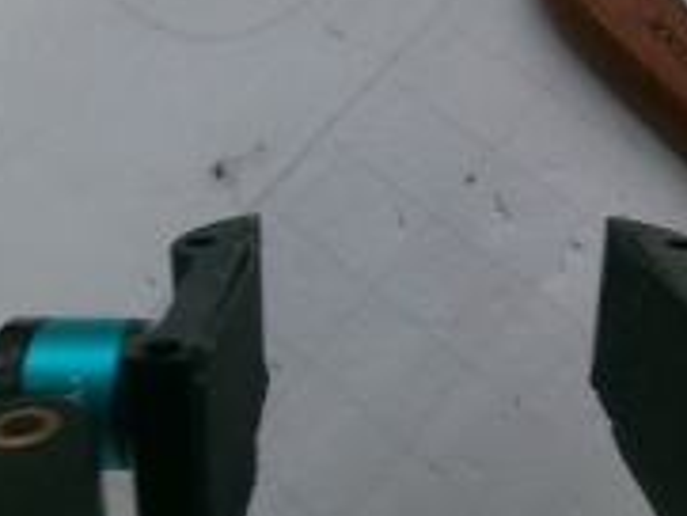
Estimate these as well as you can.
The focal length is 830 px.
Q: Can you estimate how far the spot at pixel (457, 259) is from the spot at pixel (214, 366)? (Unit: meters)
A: 0.098 meters
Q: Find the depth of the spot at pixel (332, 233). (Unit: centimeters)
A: 16.7 centimeters
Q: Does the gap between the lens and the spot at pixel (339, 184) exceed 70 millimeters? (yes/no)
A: Yes
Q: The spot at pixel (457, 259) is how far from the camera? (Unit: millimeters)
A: 164 millimeters
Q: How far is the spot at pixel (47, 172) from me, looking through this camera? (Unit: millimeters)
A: 176 millimeters
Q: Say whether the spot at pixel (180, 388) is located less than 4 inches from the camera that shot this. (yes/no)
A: Yes
